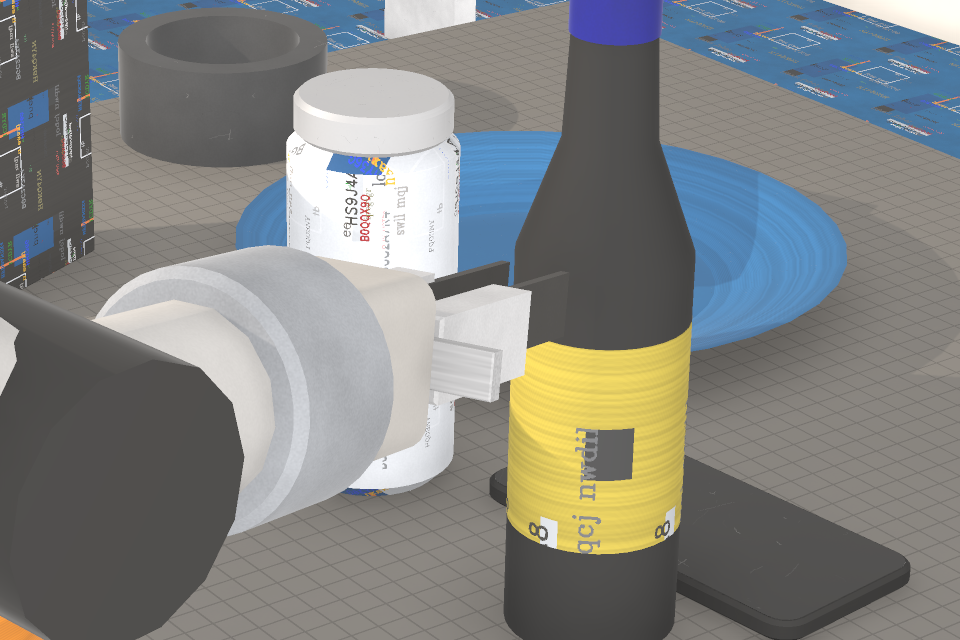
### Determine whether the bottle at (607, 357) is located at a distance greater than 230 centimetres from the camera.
no

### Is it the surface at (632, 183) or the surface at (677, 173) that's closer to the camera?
the surface at (632, 183)

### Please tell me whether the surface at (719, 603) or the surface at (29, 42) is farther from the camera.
the surface at (29, 42)

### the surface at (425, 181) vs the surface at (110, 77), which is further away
the surface at (110, 77)

